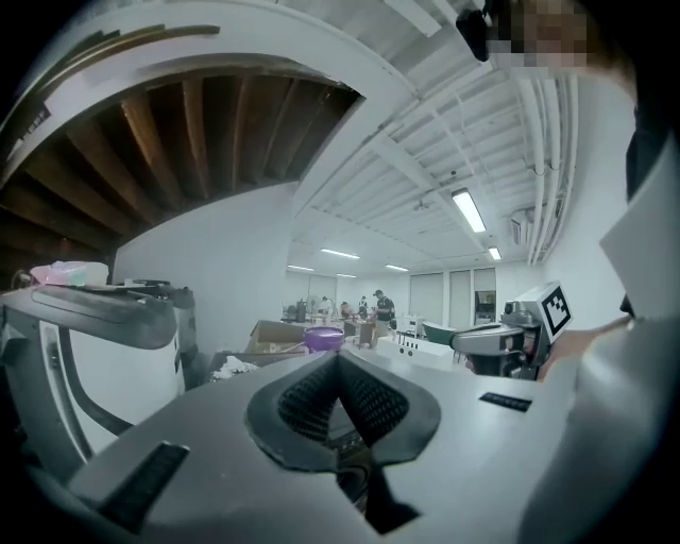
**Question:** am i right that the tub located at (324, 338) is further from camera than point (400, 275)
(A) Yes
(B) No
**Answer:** B

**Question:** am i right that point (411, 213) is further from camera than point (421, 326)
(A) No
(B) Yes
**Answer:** A

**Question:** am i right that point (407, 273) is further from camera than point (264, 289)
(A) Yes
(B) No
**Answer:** A

